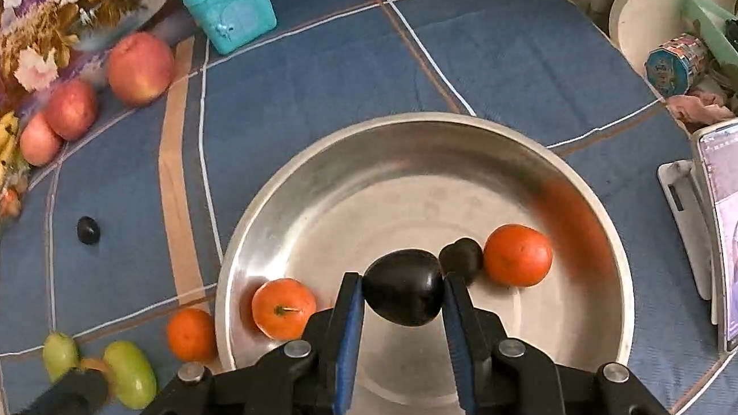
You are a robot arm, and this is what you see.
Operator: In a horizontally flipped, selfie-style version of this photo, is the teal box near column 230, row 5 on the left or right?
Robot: right
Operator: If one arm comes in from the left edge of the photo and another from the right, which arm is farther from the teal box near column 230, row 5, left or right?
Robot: right
